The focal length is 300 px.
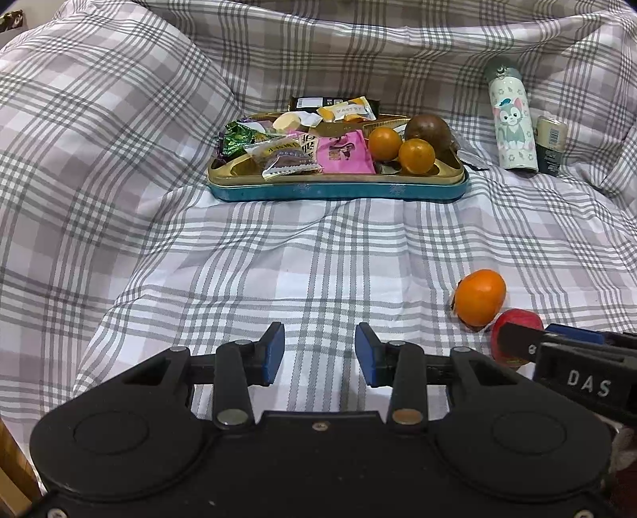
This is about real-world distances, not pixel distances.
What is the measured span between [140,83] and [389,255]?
35.3 centimetres

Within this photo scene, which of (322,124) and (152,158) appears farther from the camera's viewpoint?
(322,124)

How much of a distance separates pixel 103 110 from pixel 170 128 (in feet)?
0.319

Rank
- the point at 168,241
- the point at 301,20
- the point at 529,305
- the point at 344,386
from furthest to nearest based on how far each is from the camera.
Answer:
the point at 301,20 > the point at 168,241 > the point at 529,305 > the point at 344,386

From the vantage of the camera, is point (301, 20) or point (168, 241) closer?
point (168, 241)

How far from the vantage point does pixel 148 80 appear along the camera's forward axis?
27.7cm

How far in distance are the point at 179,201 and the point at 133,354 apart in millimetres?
186

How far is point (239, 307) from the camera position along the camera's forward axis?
21.7 cm

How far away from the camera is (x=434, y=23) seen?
0.317m

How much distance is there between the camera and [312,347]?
7.56 inches

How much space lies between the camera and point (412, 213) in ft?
0.959

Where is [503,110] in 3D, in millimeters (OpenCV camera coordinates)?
(273, -222, 341)

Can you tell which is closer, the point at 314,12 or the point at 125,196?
the point at 125,196

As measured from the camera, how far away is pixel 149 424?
0.050 meters

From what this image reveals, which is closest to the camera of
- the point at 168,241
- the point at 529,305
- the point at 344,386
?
the point at 344,386

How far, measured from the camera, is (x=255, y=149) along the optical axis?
1.007ft

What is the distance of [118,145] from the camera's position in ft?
0.807

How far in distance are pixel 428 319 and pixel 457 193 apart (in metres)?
0.164

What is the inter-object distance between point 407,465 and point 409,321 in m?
0.168

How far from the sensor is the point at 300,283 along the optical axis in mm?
233

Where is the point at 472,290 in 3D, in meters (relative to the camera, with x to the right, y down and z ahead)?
(0.104, 0.021, 0.185)

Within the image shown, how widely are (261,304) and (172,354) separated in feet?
0.436

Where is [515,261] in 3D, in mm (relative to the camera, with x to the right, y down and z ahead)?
(187, 2, 241)
